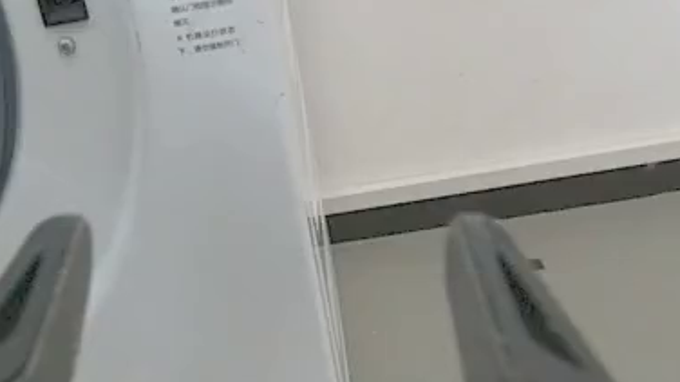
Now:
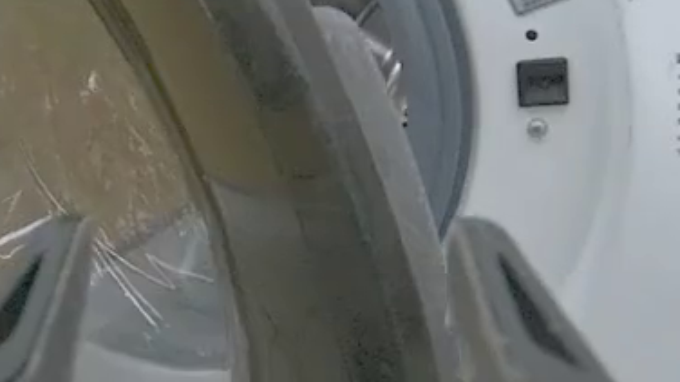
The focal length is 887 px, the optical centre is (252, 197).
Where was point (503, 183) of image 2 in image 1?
[49, 102]
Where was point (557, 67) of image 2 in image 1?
out of view
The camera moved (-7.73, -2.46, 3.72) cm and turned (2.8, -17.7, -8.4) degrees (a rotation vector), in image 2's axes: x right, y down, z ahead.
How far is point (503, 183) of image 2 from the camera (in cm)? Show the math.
In image 1: (49, 102)
Lens distortion: small
With the camera's turn undone = (49, 102) rotated by (-2.8, 17.7, 8.4) degrees = (338, 139)
Shift in x = 338 − 503 = -165 px
Pixels from centre = 338 − 252 = 86 px
Depth = (focal length × move right − pixels from centre × move ahead) ÷ shift = (887 × (-7.73) − 86 × 3.72) ÷ (-165) = (-6856.51 − 319.92) ÷ (-165) = -7176.43 ÷ (-165) = 43.5 cm
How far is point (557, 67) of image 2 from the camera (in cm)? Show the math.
In image 1: out of view, so can't triangulate
Depth by eye ≈ 39.9 cm
